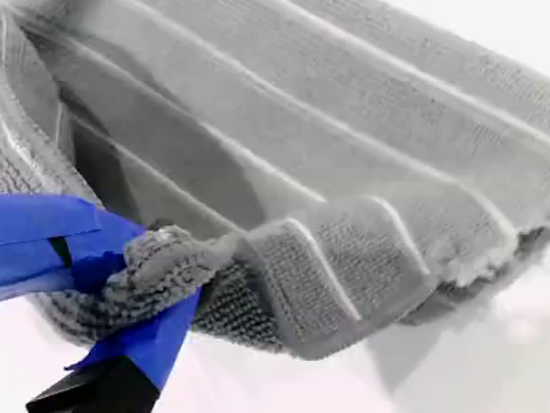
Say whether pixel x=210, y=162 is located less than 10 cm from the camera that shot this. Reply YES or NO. NO
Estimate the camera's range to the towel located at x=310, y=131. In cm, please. 20.4 cm.
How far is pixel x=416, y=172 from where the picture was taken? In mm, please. I'd say 191 mm.
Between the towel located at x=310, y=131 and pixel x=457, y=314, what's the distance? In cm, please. The distance is about 7.4 cm.
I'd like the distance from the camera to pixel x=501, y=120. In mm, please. Its depth is about 182 mm.
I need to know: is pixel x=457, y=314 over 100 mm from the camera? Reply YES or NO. YES
